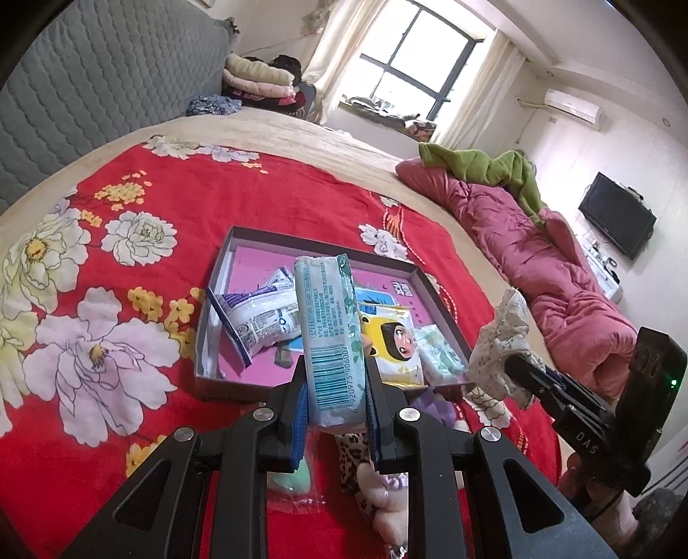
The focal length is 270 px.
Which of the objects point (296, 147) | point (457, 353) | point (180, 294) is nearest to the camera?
point (180, 294)

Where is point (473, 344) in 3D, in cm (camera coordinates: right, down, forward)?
(21.9, 8.1, 38.9)

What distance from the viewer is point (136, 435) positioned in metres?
0.121

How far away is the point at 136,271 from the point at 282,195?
33.0 centimetres

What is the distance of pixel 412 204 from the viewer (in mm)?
854

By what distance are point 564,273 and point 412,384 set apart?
765 millimetres

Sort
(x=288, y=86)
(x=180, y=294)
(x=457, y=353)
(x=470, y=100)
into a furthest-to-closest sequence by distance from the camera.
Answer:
(x=470, y=100) → (x=288, y=86) → (x=457, y=353) → (x=180, y=294)

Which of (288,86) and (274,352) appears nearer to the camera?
(274,352)

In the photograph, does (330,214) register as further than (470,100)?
No

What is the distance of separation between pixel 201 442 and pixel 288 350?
18.4 cm

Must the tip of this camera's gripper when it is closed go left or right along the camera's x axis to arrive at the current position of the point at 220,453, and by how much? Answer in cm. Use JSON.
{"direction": "left", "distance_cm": 3.6}

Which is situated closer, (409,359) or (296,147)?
(409,359)

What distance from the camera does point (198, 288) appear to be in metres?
0.257

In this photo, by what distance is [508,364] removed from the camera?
17.8cm

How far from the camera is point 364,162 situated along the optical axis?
3.579 ft

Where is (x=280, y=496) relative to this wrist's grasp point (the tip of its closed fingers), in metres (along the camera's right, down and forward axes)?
(-0.040, 0.102, 0.009)

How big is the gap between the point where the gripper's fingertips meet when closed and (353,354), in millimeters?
29

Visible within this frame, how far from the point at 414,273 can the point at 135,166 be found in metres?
0.563

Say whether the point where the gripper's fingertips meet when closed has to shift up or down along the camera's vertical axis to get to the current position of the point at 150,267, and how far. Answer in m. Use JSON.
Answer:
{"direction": "up", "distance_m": 0.065}

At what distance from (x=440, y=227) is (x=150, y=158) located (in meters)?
0.758

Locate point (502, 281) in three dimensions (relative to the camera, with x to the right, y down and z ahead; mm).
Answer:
(517, -43, 728)

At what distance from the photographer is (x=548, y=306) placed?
1.993 ft

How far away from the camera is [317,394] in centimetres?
9.8

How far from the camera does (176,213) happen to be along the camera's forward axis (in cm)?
32.1

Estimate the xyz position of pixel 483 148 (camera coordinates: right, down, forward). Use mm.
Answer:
(1817, -1851, 2613)

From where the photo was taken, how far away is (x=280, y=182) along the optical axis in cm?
51.8

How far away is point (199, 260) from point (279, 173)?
343 millimetres
